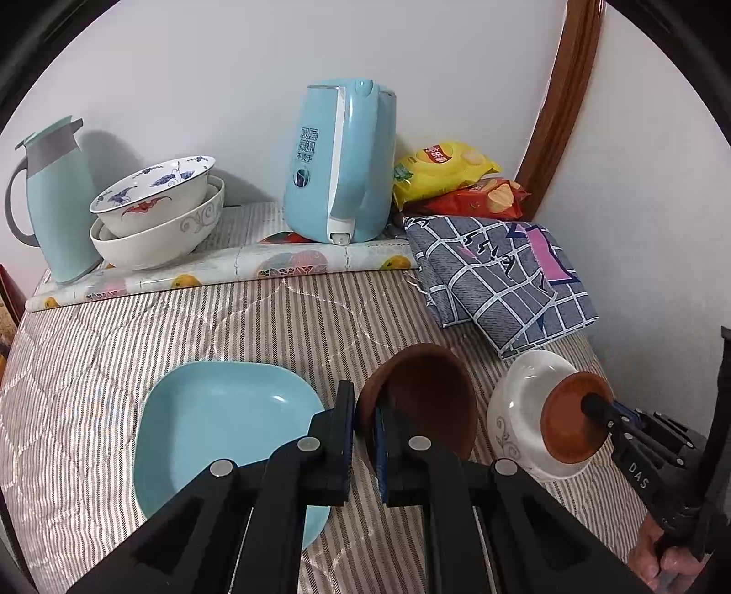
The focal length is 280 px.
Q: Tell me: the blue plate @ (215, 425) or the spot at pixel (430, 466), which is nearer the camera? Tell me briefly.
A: The spot at pixel (430, 466), I think.
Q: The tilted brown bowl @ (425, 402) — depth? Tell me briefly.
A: 13.9 cm or so.
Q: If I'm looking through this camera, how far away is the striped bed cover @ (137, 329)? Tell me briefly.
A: It's roughly 23.2 cm from the lens.
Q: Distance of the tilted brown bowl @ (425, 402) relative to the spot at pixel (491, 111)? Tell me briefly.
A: That's roughly 52.8 cm.
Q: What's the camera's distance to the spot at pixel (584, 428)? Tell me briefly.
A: Its depth is about 15.5 cm.
